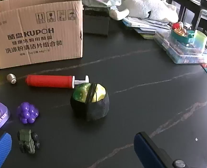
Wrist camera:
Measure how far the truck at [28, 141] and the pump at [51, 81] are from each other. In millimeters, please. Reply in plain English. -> The straight-line distance between the truck at [28, 141] and the pump at [51, 81] is 135 millimeters.
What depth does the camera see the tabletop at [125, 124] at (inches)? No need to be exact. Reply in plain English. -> From where the picture was taken, the tabletop at [125, 124] is about 10 inches away.
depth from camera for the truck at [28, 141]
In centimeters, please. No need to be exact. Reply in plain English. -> The truck at [28, 141] lies at roughly 17 centimeters from the camera.
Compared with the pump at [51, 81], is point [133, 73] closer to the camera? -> no
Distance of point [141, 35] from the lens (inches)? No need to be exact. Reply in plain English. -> Point [141, 35] appears at a camera distance of 19 inches.
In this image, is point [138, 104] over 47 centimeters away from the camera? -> no
